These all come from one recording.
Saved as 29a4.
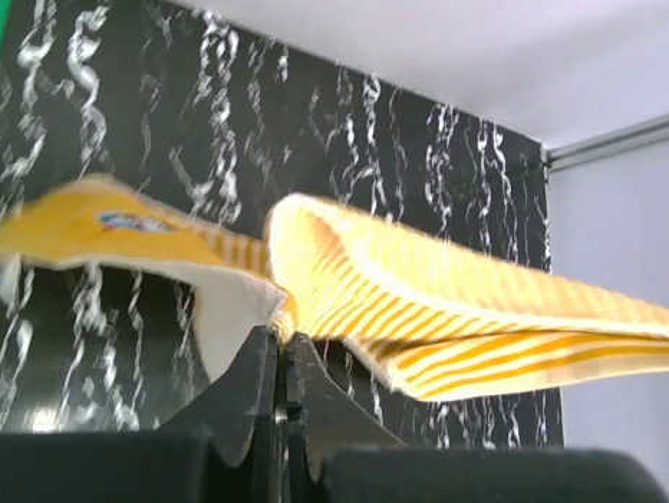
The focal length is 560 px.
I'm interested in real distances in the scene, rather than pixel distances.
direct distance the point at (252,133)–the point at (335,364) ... 26.1 centimeters
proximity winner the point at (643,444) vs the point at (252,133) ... the point at (252,133)
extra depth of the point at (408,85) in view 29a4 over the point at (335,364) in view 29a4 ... 13.9 centimeters
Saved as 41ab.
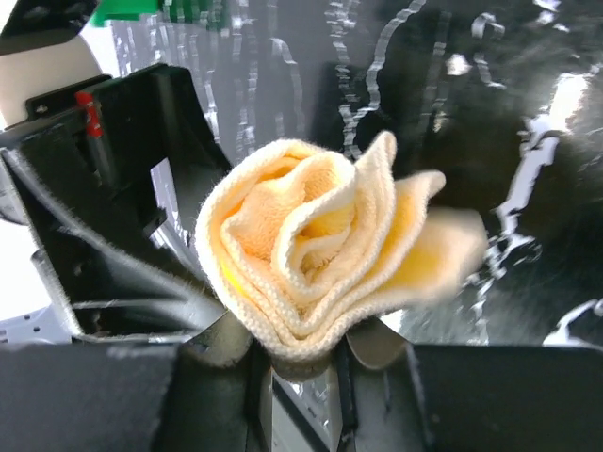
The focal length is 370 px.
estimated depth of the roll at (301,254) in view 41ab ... 9.9 centimeters
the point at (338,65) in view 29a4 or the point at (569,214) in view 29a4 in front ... the point at (338,65) in view 29a4
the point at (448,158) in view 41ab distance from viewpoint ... 13.7 centimeters
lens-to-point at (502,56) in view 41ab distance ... 11.2 centimeters
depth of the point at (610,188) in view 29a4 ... 92.5 centimeters
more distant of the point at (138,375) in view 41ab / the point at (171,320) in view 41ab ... the point at (171,320) in view 41ab
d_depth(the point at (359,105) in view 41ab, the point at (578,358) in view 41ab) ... 13.3 centimeters
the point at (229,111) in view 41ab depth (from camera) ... 28.2 centimeters
